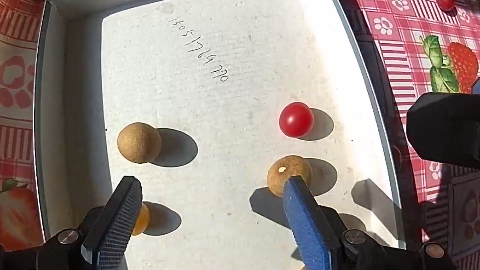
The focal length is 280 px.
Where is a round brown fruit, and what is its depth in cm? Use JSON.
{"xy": [139, 141], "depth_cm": 15.7}
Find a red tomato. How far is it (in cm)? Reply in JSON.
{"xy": [297, 118], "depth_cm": 16.4}
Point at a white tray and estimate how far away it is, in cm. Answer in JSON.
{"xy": [116, 62], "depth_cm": 19.8}
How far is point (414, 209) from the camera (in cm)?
16.2
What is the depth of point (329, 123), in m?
0.180
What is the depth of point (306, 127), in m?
0.165
